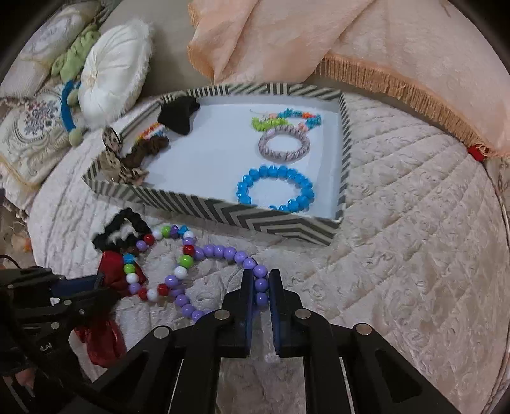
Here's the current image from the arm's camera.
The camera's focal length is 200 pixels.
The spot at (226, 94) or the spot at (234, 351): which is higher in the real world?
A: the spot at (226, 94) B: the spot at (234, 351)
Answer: B
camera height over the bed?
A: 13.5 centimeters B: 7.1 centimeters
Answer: A
